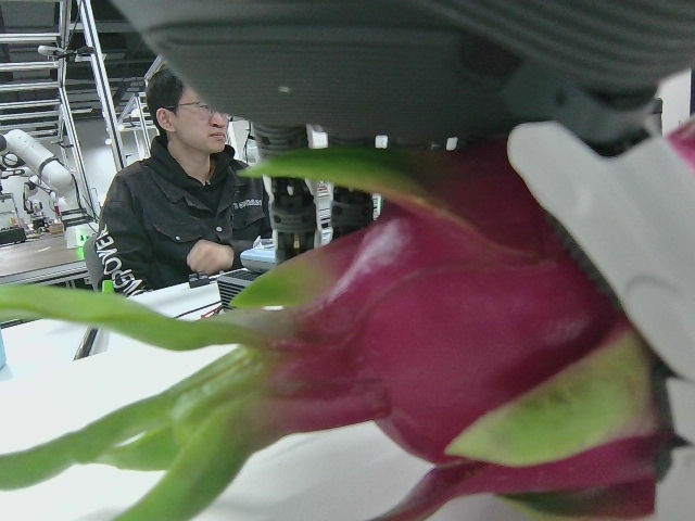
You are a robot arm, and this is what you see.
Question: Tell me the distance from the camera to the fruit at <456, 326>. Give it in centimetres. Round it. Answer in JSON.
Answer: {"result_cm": 10}

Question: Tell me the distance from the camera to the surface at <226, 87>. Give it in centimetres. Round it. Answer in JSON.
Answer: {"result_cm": 9}

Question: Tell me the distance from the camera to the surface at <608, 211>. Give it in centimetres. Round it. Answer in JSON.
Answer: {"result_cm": 8}

